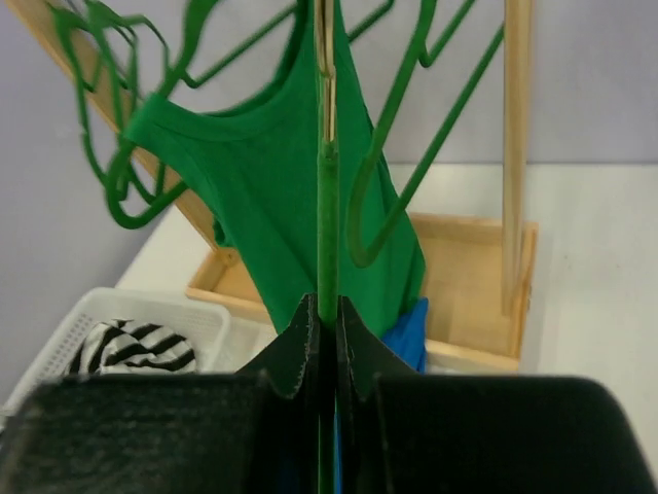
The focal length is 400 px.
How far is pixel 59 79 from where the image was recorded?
784mm

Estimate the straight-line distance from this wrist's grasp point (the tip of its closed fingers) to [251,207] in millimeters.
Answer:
304

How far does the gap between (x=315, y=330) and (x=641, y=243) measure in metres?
0.66

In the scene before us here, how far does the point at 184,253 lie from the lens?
0.89 meters

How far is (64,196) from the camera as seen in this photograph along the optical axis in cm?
81.6

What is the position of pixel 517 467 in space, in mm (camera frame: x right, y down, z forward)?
(14, 16, 30)

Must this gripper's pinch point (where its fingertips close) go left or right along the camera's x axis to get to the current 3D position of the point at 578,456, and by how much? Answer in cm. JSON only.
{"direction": "right", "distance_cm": 2.0}

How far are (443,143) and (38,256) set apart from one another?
0.82 meters

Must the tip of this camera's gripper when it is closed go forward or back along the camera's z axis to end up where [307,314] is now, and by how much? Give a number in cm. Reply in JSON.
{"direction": "back", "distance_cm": 2.9}

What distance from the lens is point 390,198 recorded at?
1.768 ft

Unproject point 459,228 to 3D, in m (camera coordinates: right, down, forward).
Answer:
(0.206, -0.037, 0.658)

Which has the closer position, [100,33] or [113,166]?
[113,166]

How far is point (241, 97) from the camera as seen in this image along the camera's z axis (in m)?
0.84

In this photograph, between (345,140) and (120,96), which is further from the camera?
(345,140)

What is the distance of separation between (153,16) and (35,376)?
67.2cm

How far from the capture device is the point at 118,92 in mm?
406

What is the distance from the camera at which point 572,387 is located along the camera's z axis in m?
0.03

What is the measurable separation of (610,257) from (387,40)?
475 mm

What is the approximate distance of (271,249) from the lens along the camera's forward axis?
46.8cm

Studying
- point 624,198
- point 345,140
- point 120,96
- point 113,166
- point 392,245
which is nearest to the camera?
point 113,166

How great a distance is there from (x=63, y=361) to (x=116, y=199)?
0.52 meters

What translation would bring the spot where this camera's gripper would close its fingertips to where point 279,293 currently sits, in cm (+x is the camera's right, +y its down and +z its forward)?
(-6.5, 3.3, 35.2)

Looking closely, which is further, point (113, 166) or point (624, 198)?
point (624, 198)

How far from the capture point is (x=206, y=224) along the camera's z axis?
0.73m

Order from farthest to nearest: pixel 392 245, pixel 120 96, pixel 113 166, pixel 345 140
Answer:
pixel 392 245
pixel 345 140
pixel 120 96
pixel 113 166

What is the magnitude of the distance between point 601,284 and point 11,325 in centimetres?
101.8

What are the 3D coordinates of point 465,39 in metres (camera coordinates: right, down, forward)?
(0.198, -0.318, 0.599)
